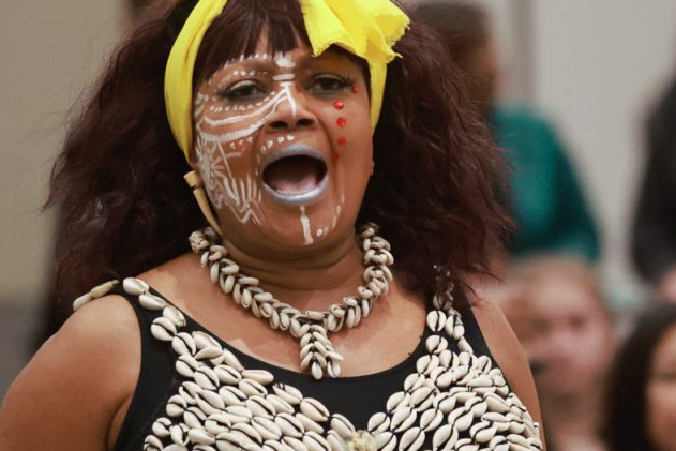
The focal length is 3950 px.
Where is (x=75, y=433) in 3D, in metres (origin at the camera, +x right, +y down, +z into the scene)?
(-0.26, 0.20, 3.85)

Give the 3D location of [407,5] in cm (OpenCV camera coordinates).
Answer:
(8, -24, 438)

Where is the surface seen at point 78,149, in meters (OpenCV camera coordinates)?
(-0.28, -0.08, 4.21)

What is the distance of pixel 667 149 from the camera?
892 cm

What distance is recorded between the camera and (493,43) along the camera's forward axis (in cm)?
805

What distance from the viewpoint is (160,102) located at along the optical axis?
4.22 m

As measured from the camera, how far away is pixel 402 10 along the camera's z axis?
4.31 m

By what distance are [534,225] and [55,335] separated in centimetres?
482

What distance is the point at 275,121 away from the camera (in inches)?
156

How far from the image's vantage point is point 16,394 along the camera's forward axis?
12.8 feet

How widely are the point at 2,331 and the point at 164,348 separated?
23.3 ft

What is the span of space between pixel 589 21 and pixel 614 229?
0.66 meters

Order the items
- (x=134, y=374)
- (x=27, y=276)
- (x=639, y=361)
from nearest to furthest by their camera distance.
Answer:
(x=134, y=374), (x=639, y=361), (x=27, y=276)

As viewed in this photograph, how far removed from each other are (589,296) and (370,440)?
435 cm

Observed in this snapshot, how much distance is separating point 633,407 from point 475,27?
1.15m

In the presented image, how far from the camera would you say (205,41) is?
4.05 meters

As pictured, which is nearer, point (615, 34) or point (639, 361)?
point (639, 361)

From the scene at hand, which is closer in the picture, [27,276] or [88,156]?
[88,156]

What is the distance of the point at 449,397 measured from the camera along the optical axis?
3.96 metres

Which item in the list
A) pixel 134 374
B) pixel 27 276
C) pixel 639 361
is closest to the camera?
pixel 134 374

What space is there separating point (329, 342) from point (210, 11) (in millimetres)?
362

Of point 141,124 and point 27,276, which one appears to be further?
point 27,276

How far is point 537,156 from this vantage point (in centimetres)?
863
